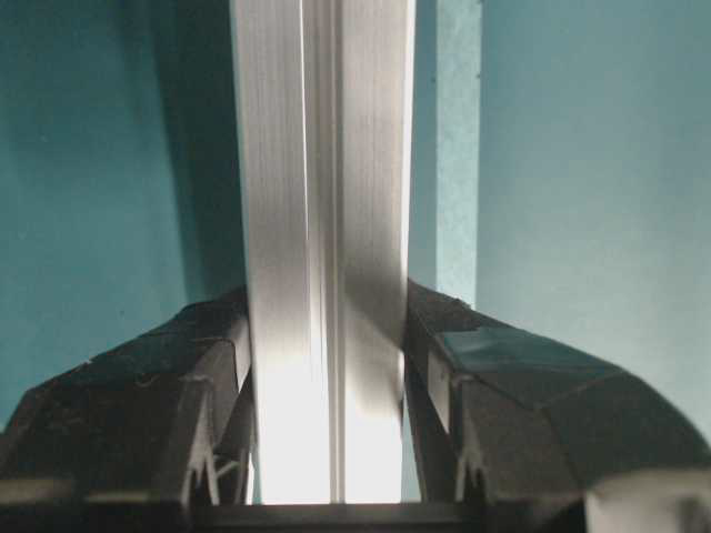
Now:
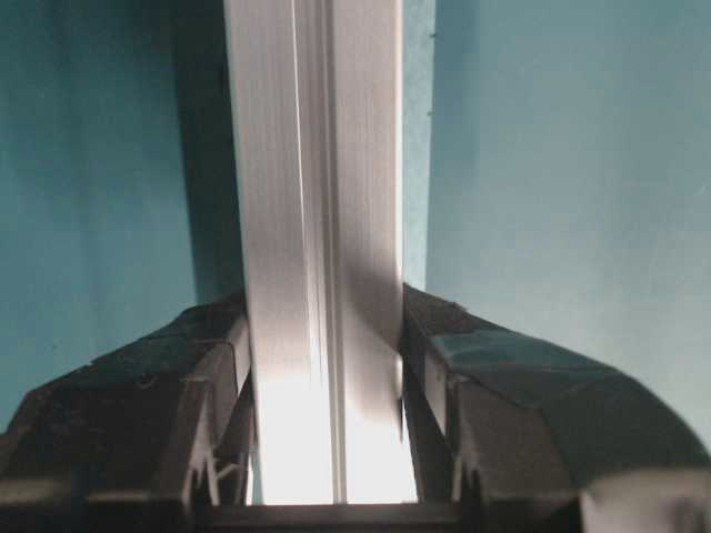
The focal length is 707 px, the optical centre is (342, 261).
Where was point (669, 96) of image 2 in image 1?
out of view
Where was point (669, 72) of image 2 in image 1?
out of view
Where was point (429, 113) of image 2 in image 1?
[480, 73]
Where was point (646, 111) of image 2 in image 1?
[690, 65]
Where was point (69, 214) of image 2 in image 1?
[136, 181]
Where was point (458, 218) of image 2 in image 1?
[508, 174]
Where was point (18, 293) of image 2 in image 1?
[88, 258]
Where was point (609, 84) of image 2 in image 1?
[654, 40]
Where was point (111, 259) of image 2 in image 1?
[177, 222]
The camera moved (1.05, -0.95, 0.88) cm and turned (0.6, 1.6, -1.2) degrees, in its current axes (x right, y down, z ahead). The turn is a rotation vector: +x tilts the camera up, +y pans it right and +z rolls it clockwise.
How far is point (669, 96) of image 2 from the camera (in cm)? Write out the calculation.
Match in image 1: out of view, so can't triangulate
Estimated depth ≈ 18.1 cm
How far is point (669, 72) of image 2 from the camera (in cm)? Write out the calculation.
Match in image 1: out of view, so can't triangulate
Estimated depth ≈ 17.9 cm
